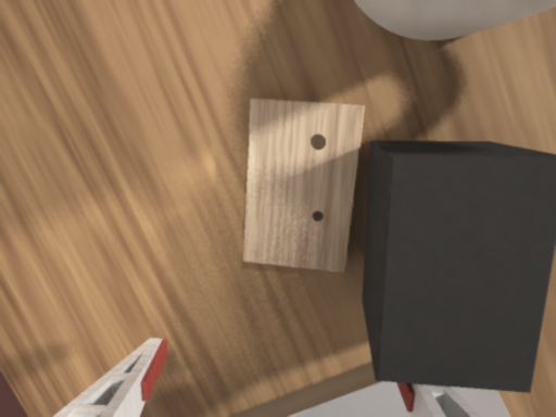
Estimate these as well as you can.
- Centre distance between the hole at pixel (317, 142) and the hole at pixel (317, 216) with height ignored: 2.7cm
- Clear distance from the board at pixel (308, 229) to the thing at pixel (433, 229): 0.4cm
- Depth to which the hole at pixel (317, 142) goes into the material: 0.4cm
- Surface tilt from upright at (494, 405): 90°
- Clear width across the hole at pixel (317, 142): 0.6cm
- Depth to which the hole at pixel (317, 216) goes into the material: 0.5cm
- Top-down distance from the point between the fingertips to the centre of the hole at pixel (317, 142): 7.0cm
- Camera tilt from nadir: 15°
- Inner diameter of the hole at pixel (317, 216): 0.4cm
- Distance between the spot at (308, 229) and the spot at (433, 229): 5.5cm
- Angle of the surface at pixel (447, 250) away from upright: 90°
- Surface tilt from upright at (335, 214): 90°
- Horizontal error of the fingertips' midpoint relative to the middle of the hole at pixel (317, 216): 4.4cm
